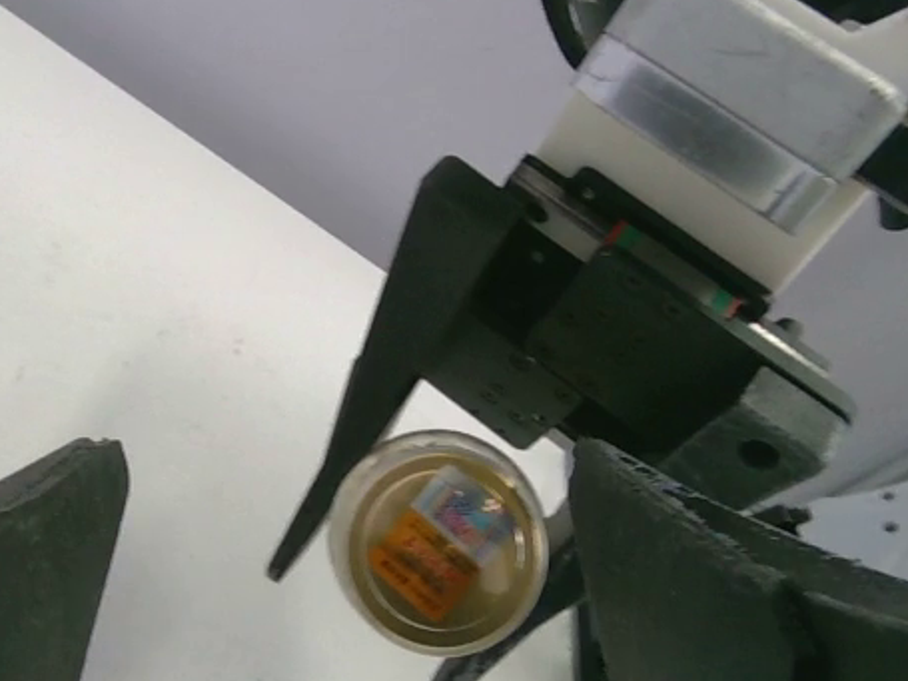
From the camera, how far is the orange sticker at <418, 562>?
About 148 mm from the camera.
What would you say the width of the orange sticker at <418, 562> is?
Best guess: 18 mm.
